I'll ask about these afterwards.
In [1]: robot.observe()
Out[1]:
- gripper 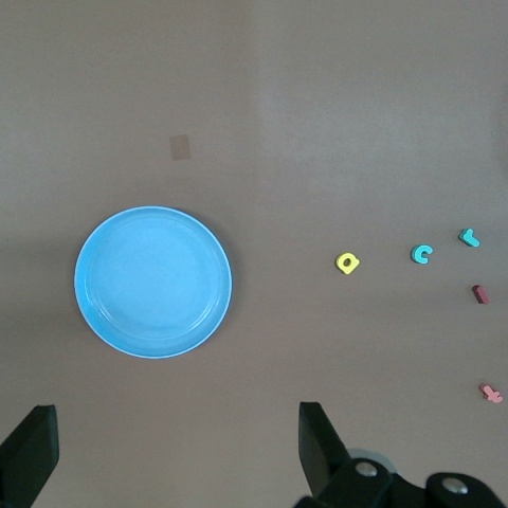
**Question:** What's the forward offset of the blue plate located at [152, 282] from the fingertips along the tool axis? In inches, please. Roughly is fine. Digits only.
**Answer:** 15

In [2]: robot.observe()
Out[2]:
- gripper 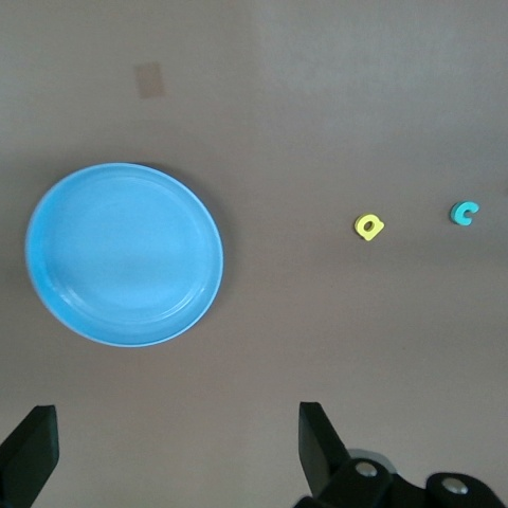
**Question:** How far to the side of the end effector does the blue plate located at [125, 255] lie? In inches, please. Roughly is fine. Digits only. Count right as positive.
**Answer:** -3

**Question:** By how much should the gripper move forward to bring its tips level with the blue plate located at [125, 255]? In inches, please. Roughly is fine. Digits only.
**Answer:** 11

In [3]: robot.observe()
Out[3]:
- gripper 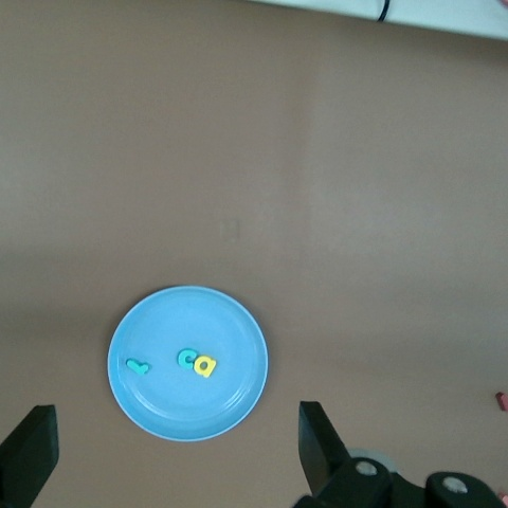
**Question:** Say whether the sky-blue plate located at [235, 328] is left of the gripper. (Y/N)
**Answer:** N

